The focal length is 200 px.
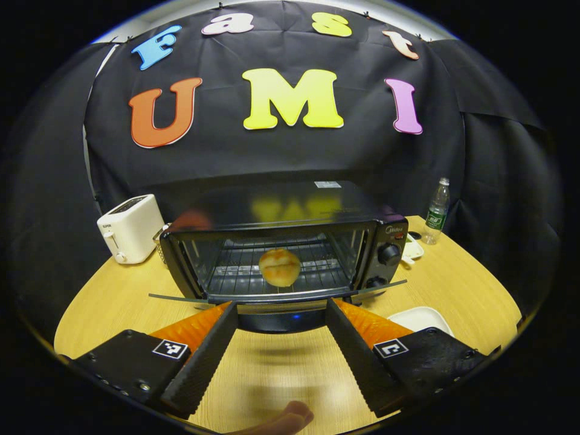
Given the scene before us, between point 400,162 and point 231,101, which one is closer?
point 231,101

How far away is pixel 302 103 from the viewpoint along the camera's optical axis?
50.9 cm

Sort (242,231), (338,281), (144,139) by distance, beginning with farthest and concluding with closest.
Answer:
(144,139) > (338,281) > (242,231)

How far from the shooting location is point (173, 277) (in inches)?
8.73

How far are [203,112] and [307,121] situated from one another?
0.330 metres

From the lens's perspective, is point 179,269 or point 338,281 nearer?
point 179,269

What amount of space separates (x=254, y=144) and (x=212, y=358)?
58.6 cm

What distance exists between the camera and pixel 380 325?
0.296ft

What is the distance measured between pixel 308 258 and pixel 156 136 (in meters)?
0.629

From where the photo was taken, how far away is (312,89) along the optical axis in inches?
19.43

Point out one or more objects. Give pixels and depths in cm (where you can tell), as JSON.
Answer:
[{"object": "wooden table", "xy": [461, 284]}, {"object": "white toaster", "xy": [132, 228], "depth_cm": 35.5}, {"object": "glass door", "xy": [174, 297]}, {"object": "black electric oven", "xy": [286, 205], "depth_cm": 26.6}, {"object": "water bottle", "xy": [437, 208]}, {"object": "empty white plate", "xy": [420, 315], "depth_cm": 24.2}]

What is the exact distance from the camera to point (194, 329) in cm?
8.6

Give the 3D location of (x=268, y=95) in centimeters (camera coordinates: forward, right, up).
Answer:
(48.9, -6.3, 43.6)

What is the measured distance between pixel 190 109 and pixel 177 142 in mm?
133

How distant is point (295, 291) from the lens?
289 millimetres

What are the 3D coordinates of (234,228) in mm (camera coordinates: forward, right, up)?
(205, -61, -14)

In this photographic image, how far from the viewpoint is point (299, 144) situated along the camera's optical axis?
55.8 cm

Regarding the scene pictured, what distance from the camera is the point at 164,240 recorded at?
0.197m
